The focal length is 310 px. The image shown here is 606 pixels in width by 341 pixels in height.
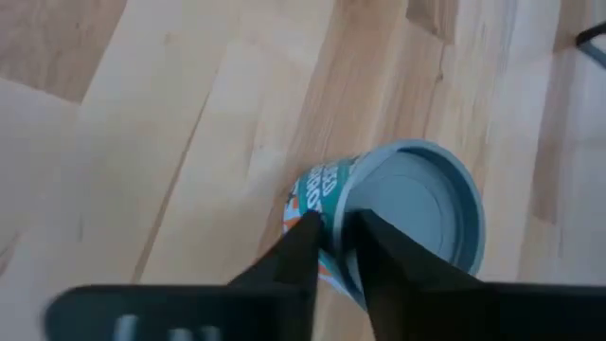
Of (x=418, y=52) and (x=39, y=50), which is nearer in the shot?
(x=39, y=50)

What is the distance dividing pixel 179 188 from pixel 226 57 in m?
0.059

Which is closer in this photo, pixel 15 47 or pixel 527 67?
pixel 15 47

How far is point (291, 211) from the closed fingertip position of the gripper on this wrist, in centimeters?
2.4

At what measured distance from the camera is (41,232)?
0.345 feet

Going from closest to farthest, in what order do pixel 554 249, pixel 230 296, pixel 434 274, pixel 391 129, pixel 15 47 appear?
pixel 230 296
pixel 434 274
pixel 15 47
pixel 391 129
pixel 554 249

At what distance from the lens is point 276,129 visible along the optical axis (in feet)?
0.450

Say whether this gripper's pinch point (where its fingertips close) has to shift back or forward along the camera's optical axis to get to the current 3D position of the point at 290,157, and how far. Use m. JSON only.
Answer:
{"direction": "forward", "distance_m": 0.030}

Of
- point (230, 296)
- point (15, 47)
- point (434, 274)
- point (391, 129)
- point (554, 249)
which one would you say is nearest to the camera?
point (230, 296)

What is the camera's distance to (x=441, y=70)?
0.173m

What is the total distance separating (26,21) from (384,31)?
151 millimetres

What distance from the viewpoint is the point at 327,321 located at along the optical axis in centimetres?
14.1

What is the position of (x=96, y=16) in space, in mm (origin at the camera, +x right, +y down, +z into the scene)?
(-80, -59, 115)

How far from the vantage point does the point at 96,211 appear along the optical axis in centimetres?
11.1

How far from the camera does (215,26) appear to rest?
0.130 metres

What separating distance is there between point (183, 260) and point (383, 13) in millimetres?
154

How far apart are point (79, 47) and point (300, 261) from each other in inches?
4.52

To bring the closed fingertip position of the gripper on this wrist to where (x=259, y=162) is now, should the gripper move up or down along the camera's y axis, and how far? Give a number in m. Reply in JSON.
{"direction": "up", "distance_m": 0.023}

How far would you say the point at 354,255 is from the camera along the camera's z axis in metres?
0.101

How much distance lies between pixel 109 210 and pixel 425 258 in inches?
4.30

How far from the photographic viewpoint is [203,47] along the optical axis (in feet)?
0.419

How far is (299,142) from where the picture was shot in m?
0.141

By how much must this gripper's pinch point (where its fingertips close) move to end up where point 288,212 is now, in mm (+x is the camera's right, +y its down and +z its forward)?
(-19, -2, 21)

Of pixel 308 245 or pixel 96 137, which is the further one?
pixel 96 137

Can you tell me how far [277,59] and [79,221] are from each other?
102mm

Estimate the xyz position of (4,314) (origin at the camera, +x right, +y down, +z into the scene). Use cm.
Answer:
(-10.0, 4.7, 10.1)

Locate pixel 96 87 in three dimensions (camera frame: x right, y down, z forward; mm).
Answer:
(-79, -32, 113)
